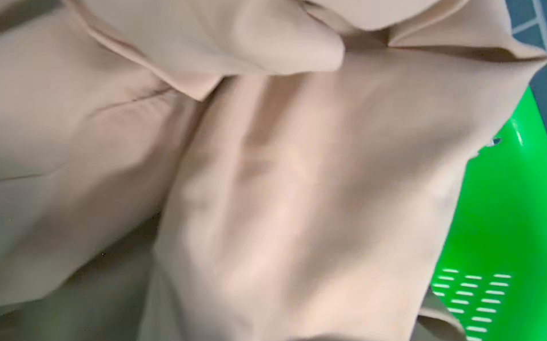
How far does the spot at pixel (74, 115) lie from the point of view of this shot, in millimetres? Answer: Roughly 115 millimetres from the viewpoint.
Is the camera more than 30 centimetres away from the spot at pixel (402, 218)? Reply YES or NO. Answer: NO
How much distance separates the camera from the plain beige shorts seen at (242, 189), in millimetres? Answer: The camera is 139 millimetres from the plain beige shorts seen at (242, 189).
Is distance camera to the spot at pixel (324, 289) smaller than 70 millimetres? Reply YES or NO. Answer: NO
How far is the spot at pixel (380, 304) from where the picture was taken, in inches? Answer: About 6.1 inches.
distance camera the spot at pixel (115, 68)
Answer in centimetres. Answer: The camera is 12.0 centimetres from the spot at pixel (115, 68).
